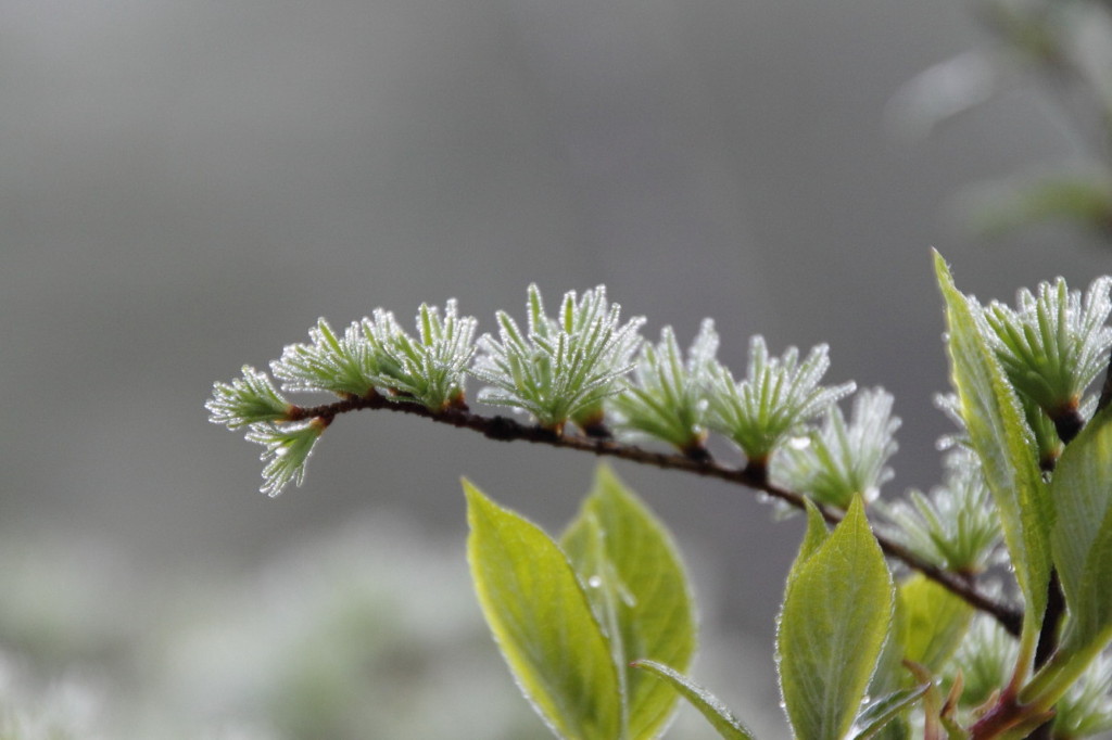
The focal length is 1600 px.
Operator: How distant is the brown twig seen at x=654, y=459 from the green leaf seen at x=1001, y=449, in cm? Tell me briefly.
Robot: Around 4.1 centimeters, point to point.
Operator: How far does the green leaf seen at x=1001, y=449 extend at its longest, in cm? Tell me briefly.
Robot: 4.4 centimeters or so.
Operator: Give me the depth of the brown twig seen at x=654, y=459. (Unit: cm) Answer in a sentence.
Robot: I'd say 19.4 centimeters.
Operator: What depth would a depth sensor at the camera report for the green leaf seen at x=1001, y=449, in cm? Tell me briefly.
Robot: 17.6 centimeters from the camera.
